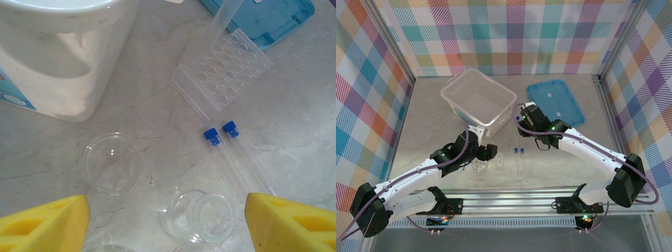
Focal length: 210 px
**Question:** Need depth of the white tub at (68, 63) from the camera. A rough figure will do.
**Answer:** 4 inches

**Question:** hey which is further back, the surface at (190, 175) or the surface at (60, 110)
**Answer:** the surface at (190, 175)

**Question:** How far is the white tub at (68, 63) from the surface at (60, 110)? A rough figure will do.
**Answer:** 3 inches

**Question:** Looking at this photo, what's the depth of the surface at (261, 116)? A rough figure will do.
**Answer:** 12 inches

